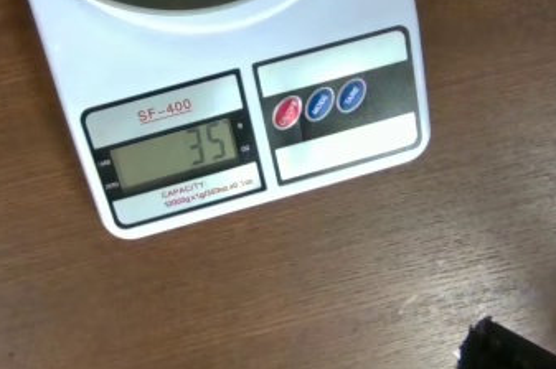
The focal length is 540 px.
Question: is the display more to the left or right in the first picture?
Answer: left

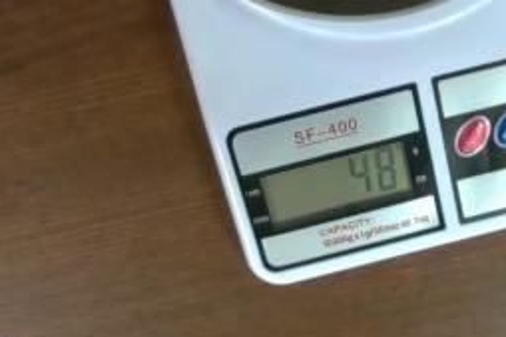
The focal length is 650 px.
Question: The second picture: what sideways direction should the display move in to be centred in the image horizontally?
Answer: left

